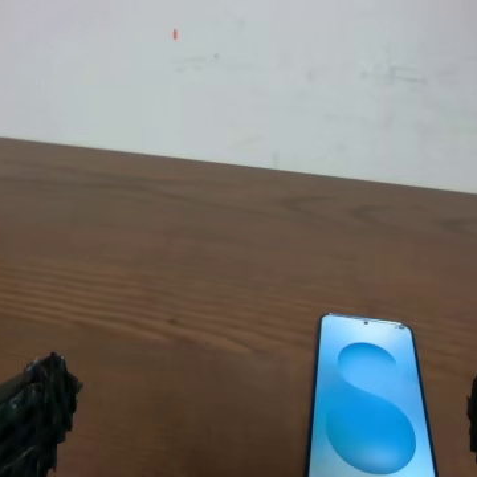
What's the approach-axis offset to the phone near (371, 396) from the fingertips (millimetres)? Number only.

141

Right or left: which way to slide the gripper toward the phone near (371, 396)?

right

